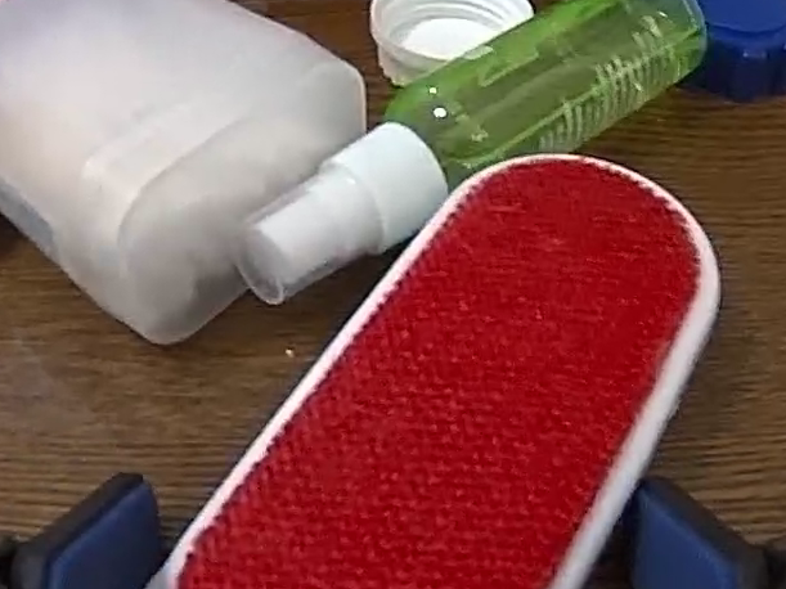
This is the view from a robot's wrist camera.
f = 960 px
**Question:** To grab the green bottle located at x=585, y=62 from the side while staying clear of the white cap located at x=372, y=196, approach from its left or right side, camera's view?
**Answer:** right

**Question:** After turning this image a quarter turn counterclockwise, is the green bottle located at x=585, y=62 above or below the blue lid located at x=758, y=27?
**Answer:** below

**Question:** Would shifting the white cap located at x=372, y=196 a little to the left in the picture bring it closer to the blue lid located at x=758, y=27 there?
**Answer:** no

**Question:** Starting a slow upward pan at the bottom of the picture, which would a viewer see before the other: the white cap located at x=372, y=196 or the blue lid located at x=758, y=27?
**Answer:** the white cap

